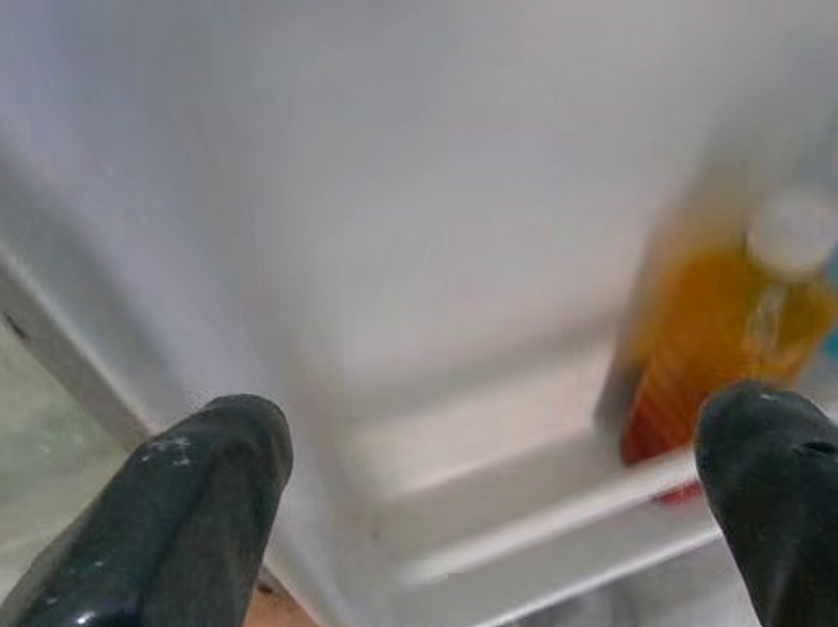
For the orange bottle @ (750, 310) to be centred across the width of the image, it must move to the left.
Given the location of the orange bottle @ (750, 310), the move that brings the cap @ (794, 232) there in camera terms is 0.4 cm left, 2.6 cm down and 2.9 cm forward.
